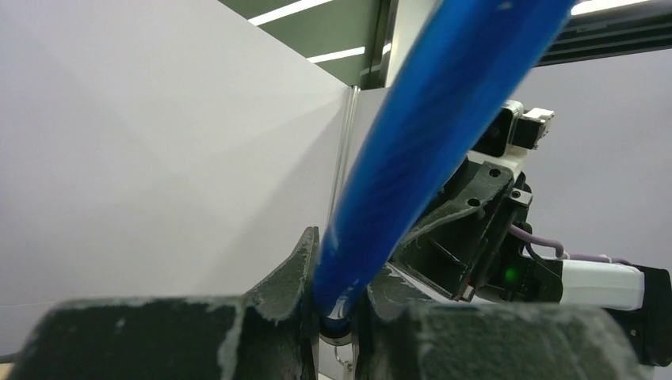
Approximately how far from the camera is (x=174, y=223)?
765 mm

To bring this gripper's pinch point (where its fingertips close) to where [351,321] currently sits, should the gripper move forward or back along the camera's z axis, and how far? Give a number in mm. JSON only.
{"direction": "back", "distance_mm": 47}

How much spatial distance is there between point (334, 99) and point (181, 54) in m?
0.531

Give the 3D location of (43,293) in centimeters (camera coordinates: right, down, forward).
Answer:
(-51.9, 17.8, 59.0)

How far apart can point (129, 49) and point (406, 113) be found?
792mm

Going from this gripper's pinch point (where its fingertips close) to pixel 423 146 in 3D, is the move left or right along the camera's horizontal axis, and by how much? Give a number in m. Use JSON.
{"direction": "right", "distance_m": 0.017}

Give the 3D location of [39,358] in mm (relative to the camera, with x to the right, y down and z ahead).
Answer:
(-28, 15, 31)

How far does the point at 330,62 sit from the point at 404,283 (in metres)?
1.751

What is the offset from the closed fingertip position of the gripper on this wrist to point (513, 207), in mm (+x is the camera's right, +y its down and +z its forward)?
(125, -7, 93)

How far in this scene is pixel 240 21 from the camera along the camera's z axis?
33.82 inches

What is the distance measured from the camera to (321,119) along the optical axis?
44.13 inches

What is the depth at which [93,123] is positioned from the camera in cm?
63.3

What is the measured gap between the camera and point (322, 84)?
1.113 m

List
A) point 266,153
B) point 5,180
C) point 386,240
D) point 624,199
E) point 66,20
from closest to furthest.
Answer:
point 386,240 < point 5,180 < point 66,20 < point 624,199 < point 266,153

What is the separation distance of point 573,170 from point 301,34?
1.245 meters

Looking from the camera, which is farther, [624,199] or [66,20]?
[624,199]

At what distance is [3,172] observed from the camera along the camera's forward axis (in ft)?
1.786

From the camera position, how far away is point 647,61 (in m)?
0.738

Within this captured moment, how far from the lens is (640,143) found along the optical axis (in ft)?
2.362

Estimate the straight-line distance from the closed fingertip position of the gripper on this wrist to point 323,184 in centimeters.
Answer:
100.6

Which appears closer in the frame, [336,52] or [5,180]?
[5,180]

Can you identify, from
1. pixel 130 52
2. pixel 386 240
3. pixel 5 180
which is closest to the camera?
pixel 386 240

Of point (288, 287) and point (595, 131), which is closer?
point (288, 287)

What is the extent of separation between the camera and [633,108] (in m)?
0.737

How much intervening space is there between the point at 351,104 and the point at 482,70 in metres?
1.206

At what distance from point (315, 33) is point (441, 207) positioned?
5.221ft

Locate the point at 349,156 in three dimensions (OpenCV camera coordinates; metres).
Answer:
(0.027, -0.122, 1.204)
